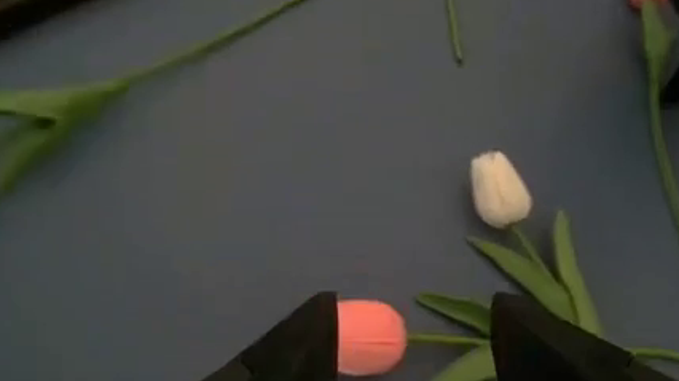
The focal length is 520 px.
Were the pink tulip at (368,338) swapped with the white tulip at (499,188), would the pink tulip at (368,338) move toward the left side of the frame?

no

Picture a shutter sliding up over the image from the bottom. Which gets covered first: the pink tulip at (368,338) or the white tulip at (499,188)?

the pink tulip

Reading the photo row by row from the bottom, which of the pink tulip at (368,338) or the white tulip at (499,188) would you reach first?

the pink tulip

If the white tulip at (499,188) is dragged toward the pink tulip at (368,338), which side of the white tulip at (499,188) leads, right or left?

left

